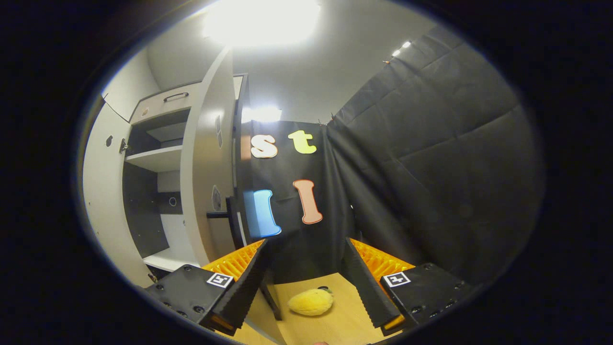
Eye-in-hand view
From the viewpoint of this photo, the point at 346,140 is 1.083 meters away.
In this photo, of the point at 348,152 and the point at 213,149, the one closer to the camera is the point at 213,149.
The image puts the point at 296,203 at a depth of 0.870 meters.
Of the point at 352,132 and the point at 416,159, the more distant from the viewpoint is the point at 352,132.
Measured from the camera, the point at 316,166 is 1.113 meters away.
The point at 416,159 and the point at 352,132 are 0.561 meters apart.
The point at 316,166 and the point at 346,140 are 0.318 meters apart.
